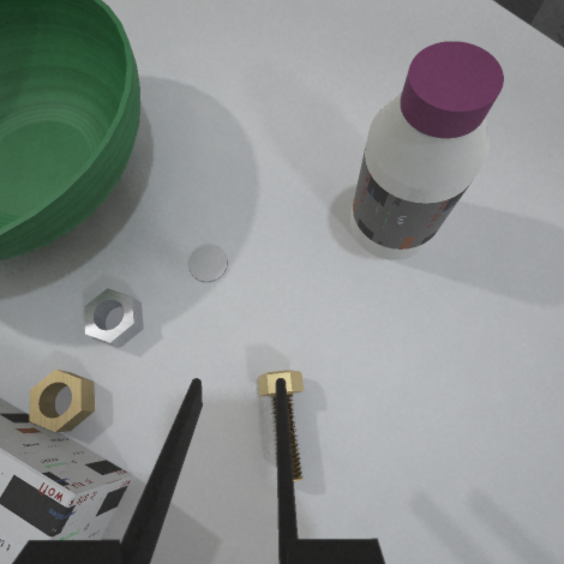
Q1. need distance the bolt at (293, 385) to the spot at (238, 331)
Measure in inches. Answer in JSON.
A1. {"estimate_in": 1.8}

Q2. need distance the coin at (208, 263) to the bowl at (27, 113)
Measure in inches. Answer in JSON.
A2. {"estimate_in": 6.8}

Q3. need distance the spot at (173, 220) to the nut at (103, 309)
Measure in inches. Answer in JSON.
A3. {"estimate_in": 2.5}

